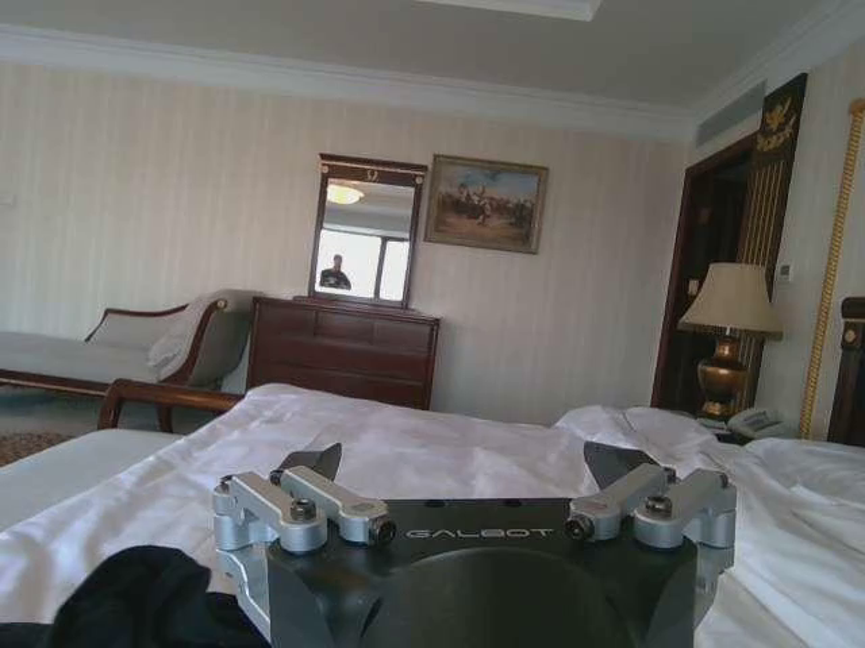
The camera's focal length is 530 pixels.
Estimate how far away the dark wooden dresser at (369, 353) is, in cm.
324.0
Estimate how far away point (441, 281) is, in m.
3.701
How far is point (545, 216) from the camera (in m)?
3.669
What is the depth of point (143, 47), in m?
3.557
